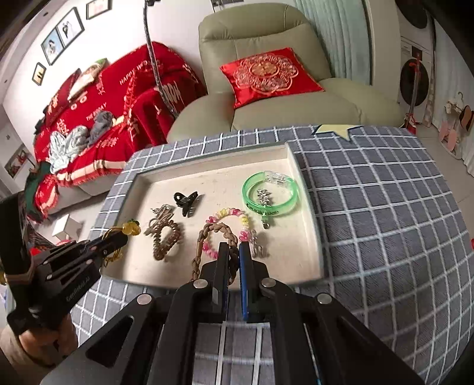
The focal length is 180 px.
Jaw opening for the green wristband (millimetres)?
73
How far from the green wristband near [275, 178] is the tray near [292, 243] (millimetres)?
101
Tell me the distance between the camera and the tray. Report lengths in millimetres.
204
